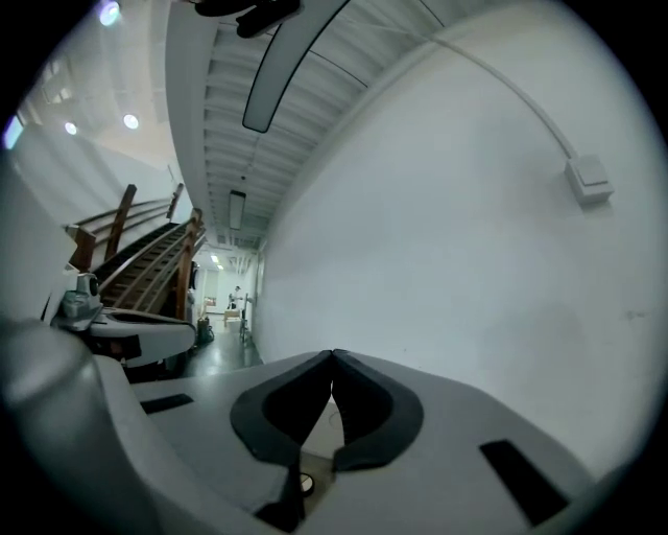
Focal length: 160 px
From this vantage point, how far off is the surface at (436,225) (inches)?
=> 16.0 in
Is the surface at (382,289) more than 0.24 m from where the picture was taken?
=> yes
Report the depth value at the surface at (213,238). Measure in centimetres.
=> 344.1 cm
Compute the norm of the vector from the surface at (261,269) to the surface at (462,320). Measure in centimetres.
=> 314.5 cm
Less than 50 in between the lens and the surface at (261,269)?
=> no
